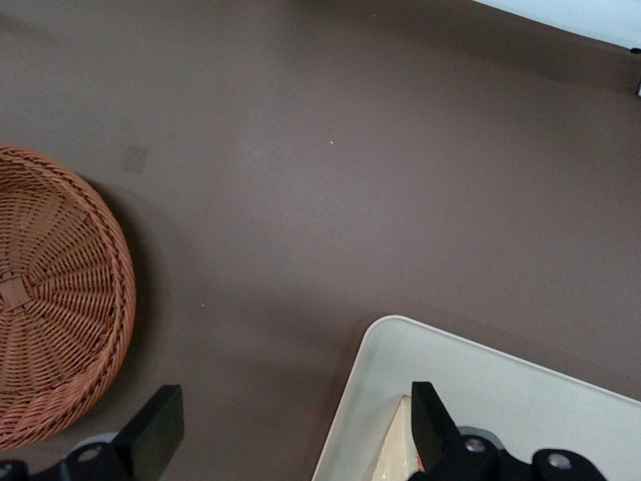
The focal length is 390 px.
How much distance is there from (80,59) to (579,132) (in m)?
0.547

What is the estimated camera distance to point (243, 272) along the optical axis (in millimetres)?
417

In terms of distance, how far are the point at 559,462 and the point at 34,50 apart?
0.574 metres

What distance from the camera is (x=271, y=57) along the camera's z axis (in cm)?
42.0

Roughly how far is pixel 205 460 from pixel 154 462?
0.345 metres

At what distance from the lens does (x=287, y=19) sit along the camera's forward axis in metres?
0.421

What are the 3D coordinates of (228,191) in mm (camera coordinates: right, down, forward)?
(-102, -59, 419)

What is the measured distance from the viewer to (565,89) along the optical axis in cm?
40.8

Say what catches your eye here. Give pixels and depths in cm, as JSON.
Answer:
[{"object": "tray", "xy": [481, 391], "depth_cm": 40.1}, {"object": "basket", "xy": [49, 302], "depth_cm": 40.9}, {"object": "sandwich", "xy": [399, 441], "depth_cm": 40.0}]

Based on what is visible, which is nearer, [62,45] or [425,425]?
[425,425]

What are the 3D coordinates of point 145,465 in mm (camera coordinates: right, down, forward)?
(-53, 65, 114)

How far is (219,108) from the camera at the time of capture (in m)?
0.421

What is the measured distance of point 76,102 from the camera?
42.8 cm

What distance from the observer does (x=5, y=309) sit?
410 millimetres

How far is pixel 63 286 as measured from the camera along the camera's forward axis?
0.410m

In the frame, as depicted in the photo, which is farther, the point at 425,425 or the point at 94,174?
the point at 94,174

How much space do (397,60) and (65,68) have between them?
0.366m

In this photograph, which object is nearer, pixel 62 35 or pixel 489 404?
pixel 489 404
